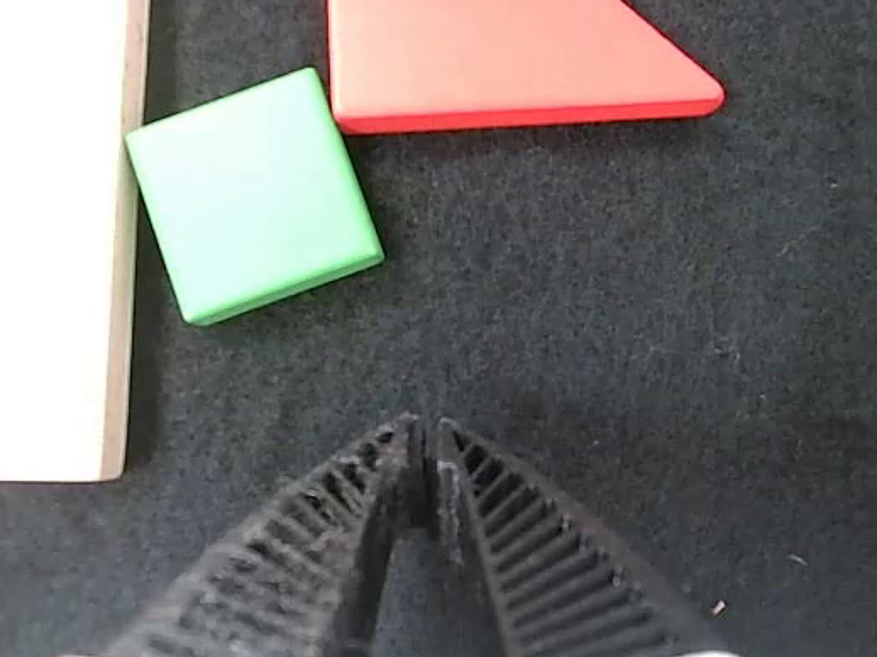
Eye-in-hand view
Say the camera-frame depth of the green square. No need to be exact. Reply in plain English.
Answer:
The green square is at a depth of 14 centimeters.
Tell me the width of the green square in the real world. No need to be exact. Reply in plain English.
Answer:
The true width of the green square is 4 centimeters.
